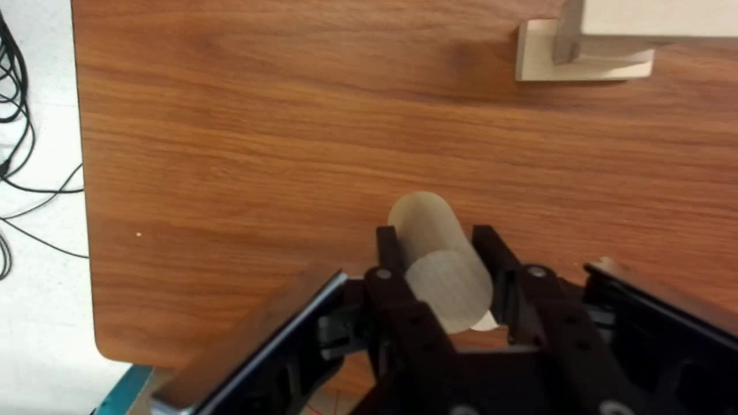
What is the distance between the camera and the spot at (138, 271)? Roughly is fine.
29 centimeters
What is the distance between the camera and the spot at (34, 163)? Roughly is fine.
115 centimeters
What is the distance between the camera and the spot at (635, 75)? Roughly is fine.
22 centimeters
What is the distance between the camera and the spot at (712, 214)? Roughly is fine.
25 centimeters
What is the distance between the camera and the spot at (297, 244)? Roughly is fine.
28 centimeters
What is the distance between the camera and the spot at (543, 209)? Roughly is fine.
26 centimeters
